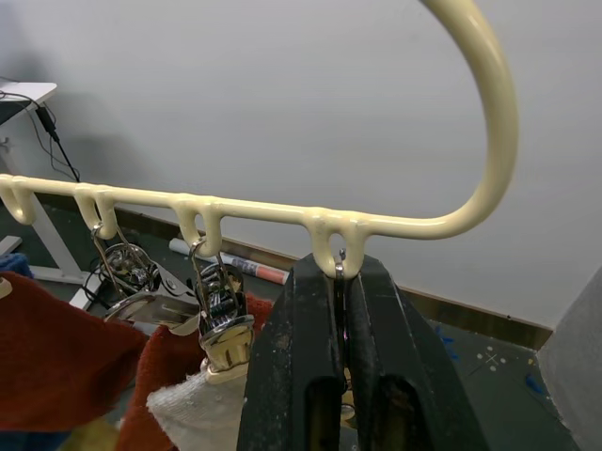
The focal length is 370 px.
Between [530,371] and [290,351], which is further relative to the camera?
[530,371]

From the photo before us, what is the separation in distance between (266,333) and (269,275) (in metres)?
1.066

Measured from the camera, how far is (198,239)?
10.0cm

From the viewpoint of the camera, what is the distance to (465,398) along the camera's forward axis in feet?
0.198

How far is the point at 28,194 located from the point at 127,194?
4.1 cm

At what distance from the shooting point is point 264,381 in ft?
0.200

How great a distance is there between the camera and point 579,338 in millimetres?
804

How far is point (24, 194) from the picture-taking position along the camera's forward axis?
0.372 ft

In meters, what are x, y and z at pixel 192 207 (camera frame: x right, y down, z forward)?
(-0.028, -0.004, 0.093)

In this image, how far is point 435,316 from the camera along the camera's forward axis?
1.034 m

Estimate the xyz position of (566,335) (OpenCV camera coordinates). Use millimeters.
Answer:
(622, 265, 843)

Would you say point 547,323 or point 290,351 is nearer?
point 290,351

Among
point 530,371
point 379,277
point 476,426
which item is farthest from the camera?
point 530,371

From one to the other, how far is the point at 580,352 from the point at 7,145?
1.422 meters

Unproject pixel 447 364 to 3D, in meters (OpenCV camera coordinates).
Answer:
(0.026, 0.025, 0.063)

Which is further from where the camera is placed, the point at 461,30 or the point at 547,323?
the point at 547,323

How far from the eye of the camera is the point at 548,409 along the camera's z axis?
2.886ft

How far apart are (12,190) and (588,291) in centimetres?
100.1

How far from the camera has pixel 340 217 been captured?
8.1 cm

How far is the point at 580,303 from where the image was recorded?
808 mm

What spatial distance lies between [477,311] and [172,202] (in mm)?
1049

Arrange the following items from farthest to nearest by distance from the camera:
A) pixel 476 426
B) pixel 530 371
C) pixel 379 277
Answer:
pixel 530 371 > pixel 379 277 > pixel 476 426

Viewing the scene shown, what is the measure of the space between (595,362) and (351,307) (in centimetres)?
95.3
